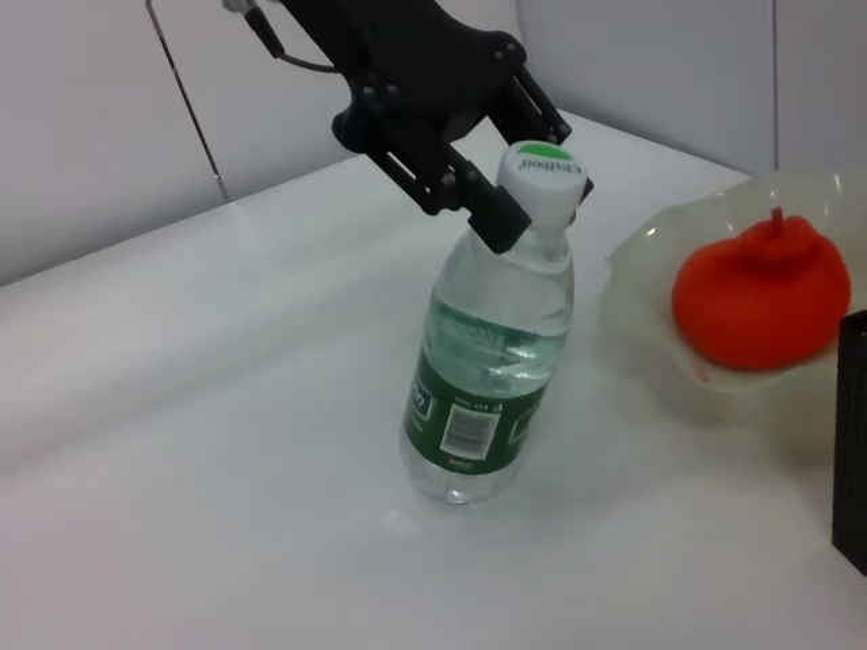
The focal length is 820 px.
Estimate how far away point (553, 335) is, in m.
0.35
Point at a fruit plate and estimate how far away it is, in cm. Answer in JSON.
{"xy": [645, 263], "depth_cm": 47.4}
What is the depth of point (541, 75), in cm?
89.7
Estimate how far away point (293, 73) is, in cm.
83.5
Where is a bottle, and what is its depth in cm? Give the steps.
Position in the image: (497, 324)
Endpoints: (430, 303), (564, 342)
Apparent span = √((564 - 430)² + (342 - 303)²) = 140 px
True span ≈ 6.1 cm
Depth = focal length × true span / apparent span = 820 × 6.1 / 140 = 35.7 cm
